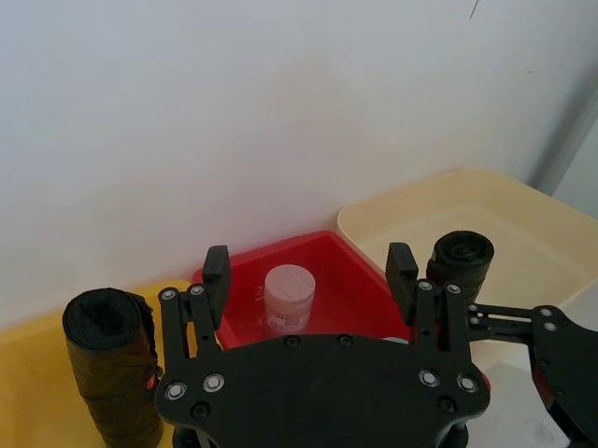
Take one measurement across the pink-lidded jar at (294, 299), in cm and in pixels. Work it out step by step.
True span ~ 4.7 cm
Opposite edges: (264, 299), (312, 299)
Apparent span = 312 - 264 = 48 px
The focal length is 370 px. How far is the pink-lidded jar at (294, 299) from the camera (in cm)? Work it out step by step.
Depth = focal length * true span / apparent span = 370 * 4.7 / 48 = 36.2 cm
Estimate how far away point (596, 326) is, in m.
0.506
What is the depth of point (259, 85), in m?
0.330
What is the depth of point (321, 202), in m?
0.475
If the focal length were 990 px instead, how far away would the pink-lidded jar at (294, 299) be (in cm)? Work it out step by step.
Depth = focal length * true span / apparent span = 990 * 4.7 / 48 = 96.9 cm
